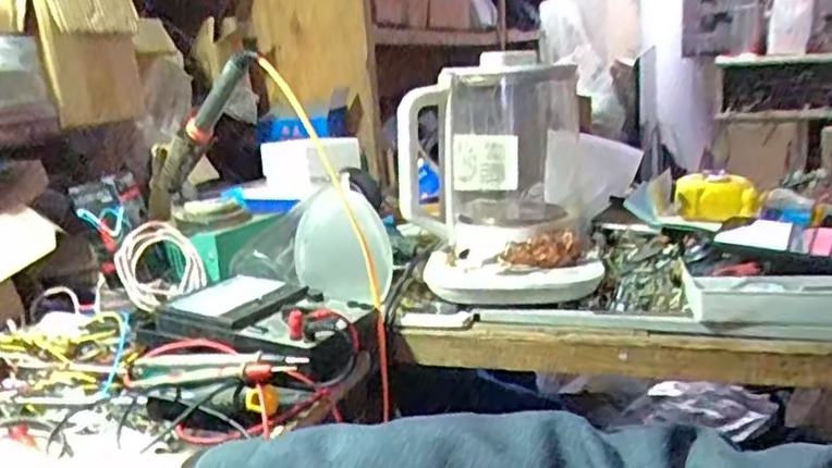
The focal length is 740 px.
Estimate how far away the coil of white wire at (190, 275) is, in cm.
76.2
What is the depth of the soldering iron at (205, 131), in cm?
74.6
